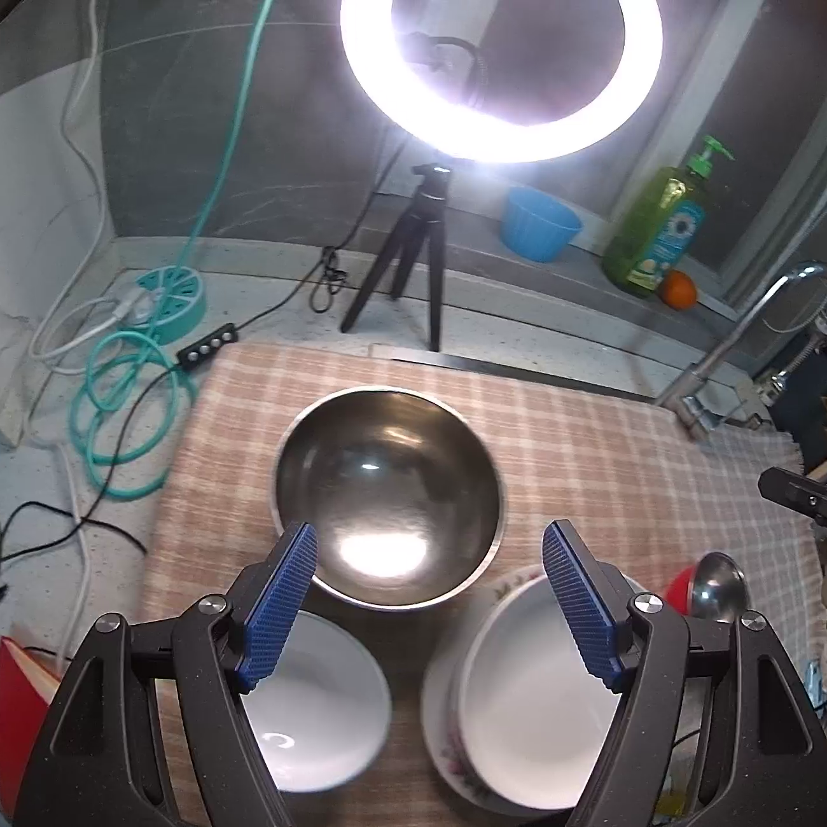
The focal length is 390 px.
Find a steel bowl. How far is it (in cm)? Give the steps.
Position in the image: (390, 475)
Opposite edges: (274, 490), (502, 506)
Span in pixels = √((502 - 274)² + (506 - 490)²) = 229 px
Real span ≈ 13.8 cm
Distance = focal length × real span / span in pixels = 390 × 13.8 / 229 = 23.5 cm
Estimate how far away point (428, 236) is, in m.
0.34
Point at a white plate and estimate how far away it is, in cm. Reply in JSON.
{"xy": [319, 719], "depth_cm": 18.6}
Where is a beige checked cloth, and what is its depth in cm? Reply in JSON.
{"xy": [651, 498], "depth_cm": 37.2}
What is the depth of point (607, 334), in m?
0.55
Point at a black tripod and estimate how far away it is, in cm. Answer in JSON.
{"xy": [422, 222], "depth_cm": 32.6}
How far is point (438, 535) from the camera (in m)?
0.24
